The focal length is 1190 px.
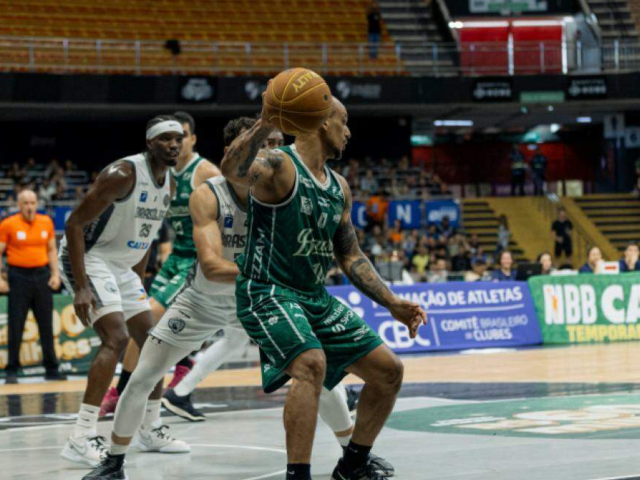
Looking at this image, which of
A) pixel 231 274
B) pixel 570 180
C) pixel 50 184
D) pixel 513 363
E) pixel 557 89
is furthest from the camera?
pixel 570 180

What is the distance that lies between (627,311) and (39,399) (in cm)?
1034

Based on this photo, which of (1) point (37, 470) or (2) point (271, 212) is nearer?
(2) point (271, 212)

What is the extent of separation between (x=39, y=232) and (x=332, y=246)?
8.87m

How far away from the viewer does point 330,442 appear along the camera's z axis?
8.15 m

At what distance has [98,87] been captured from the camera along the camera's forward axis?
28982 millimetres

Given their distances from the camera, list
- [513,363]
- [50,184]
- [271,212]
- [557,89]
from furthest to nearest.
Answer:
1. [557,89]
2. [50,184]
3. [513,363]
4. [271,212]

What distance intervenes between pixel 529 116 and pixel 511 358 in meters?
23.2

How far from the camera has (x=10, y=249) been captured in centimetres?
1410

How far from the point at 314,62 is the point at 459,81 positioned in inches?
155

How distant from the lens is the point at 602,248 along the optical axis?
105 ft

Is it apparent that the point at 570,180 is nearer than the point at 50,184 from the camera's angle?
No

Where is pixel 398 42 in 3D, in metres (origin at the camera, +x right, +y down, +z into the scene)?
(2.24, -5.59, 33.67)

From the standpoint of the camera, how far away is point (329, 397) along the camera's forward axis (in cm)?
652

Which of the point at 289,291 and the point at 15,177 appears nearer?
the point at 289,291

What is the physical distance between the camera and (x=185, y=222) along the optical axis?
30.0 ft

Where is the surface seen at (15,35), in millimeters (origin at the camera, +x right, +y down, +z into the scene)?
(-7769, -5220, 30364)

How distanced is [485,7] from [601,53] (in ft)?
15.9

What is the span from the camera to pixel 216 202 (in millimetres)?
7566

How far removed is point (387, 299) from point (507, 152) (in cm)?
3885

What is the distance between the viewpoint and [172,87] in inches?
1163

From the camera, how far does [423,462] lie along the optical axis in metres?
7.02

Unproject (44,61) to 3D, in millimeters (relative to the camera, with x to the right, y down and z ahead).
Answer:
(-6871, -4456, 29644)
